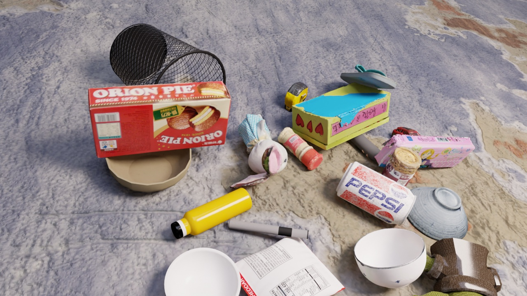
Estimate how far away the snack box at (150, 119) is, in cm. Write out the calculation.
Opposite edges: (91, 123), (228, 115)
Real size across the line of sight ≈ 25.0 cm
Apparent size = √((228 - 91)² + (123 - 115)²) = 137 px
Focal length ≈ 380 px
Distance from the camera = focal length · real size / apparent size = 380 · 25.0 / 137 = 69.3 cm
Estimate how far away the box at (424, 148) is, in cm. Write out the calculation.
Opposite edges: (381, 149), (472, 151)
Real size across the line of sight ≈ 20.4 cm
Apparent size = √((472 - 381)² + (151 - 149)²) = 91 px
Distance from the camera = focal length · real size / apparent size = 380 · 20.4 / 91 = 85.2 cm
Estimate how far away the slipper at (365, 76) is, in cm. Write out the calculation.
Opposite edges: (341, 74), (396, 84)
Real size across the line of sight ≈ 14.0 cm
Apparent size = √((396 - 341)² + (84 - 74)²) = 56 px
Distance from the camera = focal length · real size / apparent size = 380 · 14.0 / 56 = 95.0 cm
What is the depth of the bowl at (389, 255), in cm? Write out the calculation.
Opposite edges: (354, 257), (426, 257)
Real size across the line of sight ≈ 11.9 cm
Apparent size = 426 - 354 = 72 px
Distance from the camera = focal length · real size / apparent size = 380 · 11.9 / 72 = 62.8 cm
